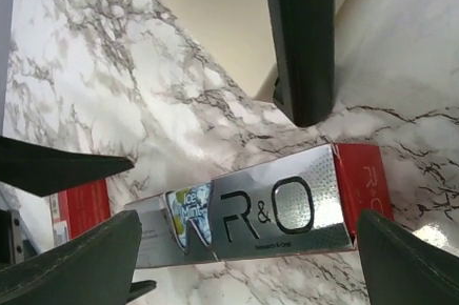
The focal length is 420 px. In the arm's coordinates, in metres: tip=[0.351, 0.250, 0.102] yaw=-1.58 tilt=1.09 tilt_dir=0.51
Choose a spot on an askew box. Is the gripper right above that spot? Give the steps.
Askew box: at (296, 204)
Spot straight below the gripper: (315, 210)
Offset right in the picture ≈ -0.010 m
Offset up in the picture ≈ 0.002 m
Picture right, in the arm's axes = (cos(yaw), sin(yaw)) = (cos(-1.58), sin(-1.58)) = (-0.009, -1.000)
Picture up, in the arm's axes = (-sin(yaw), cos(yaw)) = (1.000, -0.009)
Move = offset right * picture right + offset up * picture up = -0.010 * (-0.009, -1.000) + 0.002 * (1.000, -0.009) = (0.002, 0.010) m
Target = tip + move = (0.351, 0.250) + (0.002, 0.010) = (0.353, 0.260) m
Distance to move = sqrt(0.002^2 + 0.010^2) = 0.010 m
Lined up (within 0.02 m)? 0.010 < 0.02, so yes
